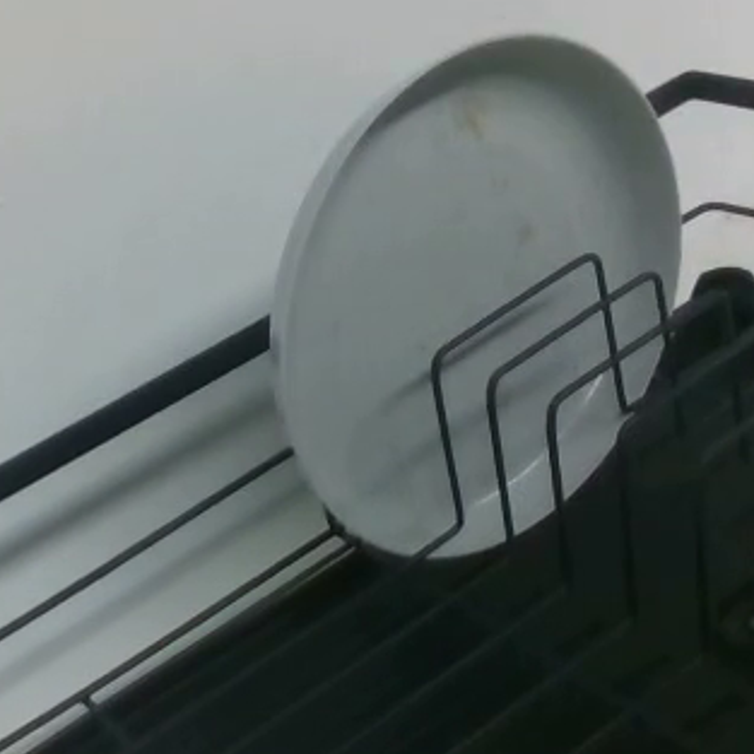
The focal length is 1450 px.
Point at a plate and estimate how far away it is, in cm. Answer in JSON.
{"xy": [461, 232], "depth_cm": 52.1}
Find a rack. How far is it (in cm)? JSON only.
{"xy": [30, 463], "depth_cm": 49.0}
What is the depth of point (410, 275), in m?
0.52
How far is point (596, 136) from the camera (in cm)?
52.7
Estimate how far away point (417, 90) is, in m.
0.48
